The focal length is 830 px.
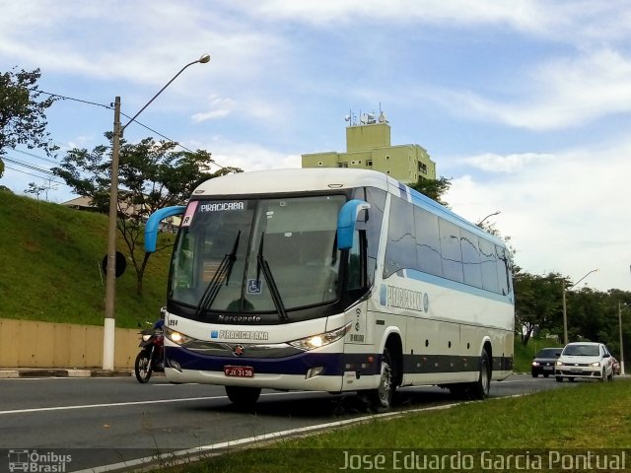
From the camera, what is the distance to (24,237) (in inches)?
1494

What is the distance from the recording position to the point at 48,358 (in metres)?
23.6

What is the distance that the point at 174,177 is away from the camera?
36.3 meters

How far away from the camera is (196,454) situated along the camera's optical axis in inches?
282

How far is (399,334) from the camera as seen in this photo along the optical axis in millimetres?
12562

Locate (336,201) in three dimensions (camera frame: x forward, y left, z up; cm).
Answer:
(1130, -29, 47)

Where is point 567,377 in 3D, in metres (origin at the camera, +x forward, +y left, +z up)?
(32.91, -9.94, -5.58)

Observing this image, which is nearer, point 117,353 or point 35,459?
point 35,459

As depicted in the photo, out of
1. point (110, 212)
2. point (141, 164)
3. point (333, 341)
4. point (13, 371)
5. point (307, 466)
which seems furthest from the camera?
point (141, 164)

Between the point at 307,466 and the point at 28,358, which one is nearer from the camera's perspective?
the point at 307,466

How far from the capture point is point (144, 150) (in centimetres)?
3625

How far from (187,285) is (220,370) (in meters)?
1.27

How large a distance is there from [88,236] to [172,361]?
33145 millimetres

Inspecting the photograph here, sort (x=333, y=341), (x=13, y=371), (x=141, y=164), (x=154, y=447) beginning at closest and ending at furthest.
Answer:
(x=154, y=447) → (x=333, y=341) → (x=13, y=371) → (x=141, y=164)

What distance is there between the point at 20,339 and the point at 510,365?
42.5 feet

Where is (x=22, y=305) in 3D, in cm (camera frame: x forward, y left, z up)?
(3125, 1099, -260)

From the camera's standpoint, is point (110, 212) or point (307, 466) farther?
point (110, 212)

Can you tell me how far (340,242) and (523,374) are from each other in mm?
38483

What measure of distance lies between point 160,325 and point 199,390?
9.64 ft

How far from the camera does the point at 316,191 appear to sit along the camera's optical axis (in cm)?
1142

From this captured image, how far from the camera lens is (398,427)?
869 cm

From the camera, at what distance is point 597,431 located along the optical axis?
26.3 ft

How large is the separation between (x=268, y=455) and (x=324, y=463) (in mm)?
562
